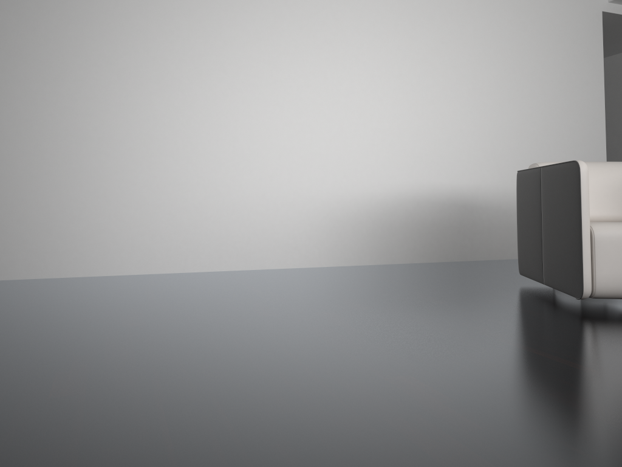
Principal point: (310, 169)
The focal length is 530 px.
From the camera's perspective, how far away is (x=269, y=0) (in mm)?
3850

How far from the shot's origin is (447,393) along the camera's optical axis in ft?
4.31

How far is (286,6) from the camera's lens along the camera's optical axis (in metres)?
3.89

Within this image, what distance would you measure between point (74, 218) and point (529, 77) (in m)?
3.79

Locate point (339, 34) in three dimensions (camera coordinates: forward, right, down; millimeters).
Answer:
(4030, 213, -1011)

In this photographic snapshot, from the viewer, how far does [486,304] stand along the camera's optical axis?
97.5 inches

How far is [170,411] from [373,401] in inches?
18.3

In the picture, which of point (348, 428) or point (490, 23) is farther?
point (490, 23)

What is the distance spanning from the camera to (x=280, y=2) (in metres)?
3.88

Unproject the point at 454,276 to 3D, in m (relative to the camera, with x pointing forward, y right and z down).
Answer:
(3.42, 0.91, 0.68)

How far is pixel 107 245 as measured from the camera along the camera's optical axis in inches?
133

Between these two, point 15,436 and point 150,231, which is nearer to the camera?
point 15,436

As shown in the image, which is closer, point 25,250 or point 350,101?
point 25,250

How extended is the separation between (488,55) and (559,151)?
1.08 metres

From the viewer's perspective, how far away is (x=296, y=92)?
3.88m

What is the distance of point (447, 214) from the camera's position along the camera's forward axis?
169 inches

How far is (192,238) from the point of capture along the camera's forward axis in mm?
3563

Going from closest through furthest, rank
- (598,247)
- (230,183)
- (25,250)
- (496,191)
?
(598,247)
(25,250)
(230,183)
(496,191)

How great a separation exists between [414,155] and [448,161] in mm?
316

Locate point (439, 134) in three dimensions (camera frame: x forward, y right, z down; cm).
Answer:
(429, 103, -28)

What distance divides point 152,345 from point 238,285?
1273mm

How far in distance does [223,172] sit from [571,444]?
289 centimetres

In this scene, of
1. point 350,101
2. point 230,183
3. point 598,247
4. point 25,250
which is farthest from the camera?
point 350,101
